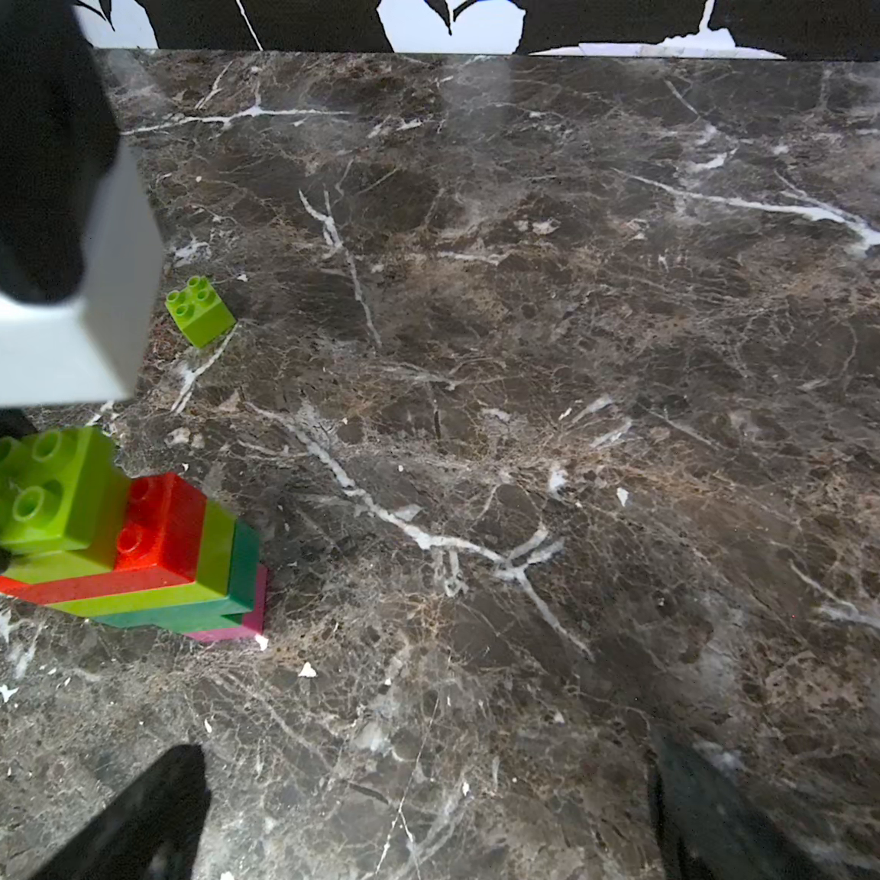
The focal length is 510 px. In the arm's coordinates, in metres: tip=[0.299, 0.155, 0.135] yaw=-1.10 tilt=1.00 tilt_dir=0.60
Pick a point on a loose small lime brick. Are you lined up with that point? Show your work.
Loose small lime brick: pixel (200, 309)
Going straight down, the gripper lands at: (490, 777)
Error right in the image ≈ -0.170 m
Error up in the image ≈ 0.245 m
Image right, in the arm's axes = (cos(yaw), sin(yaw)) = (cos(-1.10), sin(-1.10)) = (0.454, -0.891)
Image up, in the arm's axes = (-sin(yaw), cos(yaw)) = (0.891, 0.454)
Move = error right * image right + error up * image up = -0.170 * (0.454, -0.891) + 0.245 * (0.891, 0.454) = (0.141, 0.263) m
Goal = tip + move = (0.299, 0.155) + (0.141, 0.263) = (0.440, 0.418) m
Distance to move = sqrt(0.141^2 + 0.263^2) = 0.298 m
Lined up (within 0.02 m)? 0.298 >= 0.02, so no
